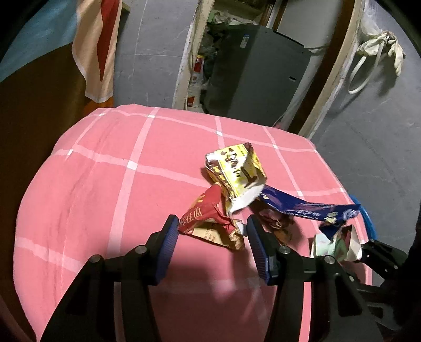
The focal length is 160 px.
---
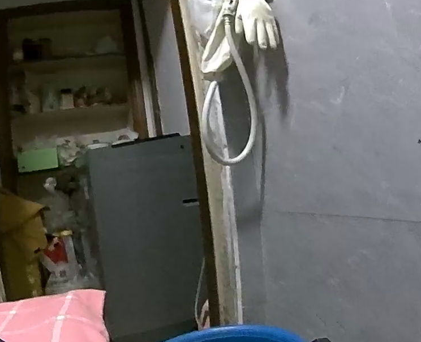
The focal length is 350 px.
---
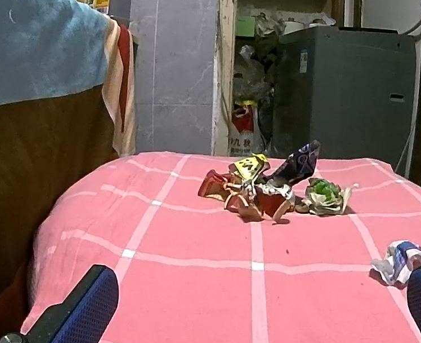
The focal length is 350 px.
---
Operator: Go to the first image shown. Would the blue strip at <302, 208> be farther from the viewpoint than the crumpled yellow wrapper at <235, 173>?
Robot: no
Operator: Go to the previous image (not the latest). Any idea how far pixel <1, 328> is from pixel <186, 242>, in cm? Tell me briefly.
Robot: Just about 102 cm.
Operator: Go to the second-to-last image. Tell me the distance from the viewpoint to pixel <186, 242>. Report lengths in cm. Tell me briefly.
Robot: It's about 140 cm away.
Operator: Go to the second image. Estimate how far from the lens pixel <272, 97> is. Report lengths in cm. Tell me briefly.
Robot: Maybe 97 cm.
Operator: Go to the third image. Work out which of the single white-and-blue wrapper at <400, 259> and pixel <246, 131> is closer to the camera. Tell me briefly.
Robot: That's the single white-and-blue wrapper at <400, 259>.
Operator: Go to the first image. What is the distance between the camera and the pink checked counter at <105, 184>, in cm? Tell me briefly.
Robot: Close to 12 cm.
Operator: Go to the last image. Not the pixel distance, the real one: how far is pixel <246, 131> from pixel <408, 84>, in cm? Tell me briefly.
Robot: Straight line: 87 cm.
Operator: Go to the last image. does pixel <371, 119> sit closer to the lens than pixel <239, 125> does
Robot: yes
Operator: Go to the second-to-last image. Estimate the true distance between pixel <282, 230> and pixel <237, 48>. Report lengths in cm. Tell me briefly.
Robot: Roughly 54 cm in a straight line.
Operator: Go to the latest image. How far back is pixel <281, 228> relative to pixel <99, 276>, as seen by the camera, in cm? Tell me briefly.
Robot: Around 22 cm, I think.
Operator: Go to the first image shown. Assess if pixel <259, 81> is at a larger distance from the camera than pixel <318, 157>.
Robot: yes
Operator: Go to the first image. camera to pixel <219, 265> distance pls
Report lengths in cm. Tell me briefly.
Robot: It's about 11 cm away.
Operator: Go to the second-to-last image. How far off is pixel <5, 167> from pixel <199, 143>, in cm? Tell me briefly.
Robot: Best guess: 141 cm.
